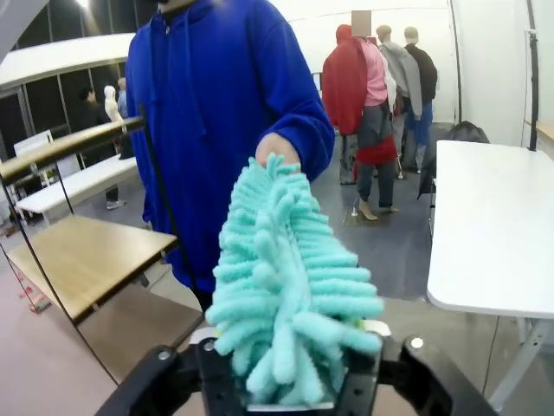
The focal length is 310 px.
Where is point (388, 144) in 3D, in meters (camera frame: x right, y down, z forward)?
(0.830, -0.519, 2.193)

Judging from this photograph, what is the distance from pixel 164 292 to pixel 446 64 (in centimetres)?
568.8

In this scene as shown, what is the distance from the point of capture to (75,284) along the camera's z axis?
36.7 centimetres

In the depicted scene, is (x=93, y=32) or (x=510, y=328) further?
(x=93, y=32)

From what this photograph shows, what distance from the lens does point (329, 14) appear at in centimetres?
510.3

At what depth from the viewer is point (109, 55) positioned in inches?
245.01

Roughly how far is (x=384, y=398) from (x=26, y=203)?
7.252ft

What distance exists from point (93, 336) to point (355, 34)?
2460 millimetres

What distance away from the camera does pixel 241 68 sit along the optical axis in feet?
1.716

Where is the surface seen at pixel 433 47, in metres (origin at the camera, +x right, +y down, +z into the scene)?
(2.867, -3.055, 4.649)

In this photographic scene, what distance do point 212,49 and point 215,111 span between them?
0.388ft

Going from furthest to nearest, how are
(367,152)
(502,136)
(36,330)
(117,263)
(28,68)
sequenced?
(28,68) > (502,136) > (367,152) > (36,330) > (117,263)

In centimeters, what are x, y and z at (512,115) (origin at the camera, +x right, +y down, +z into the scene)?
(246.9, -103.1, 249.6)

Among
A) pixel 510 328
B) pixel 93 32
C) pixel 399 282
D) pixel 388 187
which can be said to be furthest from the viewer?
pixel 93 32

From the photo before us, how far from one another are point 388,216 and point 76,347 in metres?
2.398

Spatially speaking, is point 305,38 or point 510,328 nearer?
point 510,328

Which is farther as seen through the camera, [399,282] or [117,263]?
[399,282]

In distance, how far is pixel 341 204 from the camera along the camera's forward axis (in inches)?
110.08

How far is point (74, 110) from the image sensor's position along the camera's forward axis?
6.069 m

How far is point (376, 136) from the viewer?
2134 millimetres

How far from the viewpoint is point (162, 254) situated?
426 millimetres

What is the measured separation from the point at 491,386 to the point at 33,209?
8.262ft

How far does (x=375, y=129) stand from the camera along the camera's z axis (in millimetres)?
2107
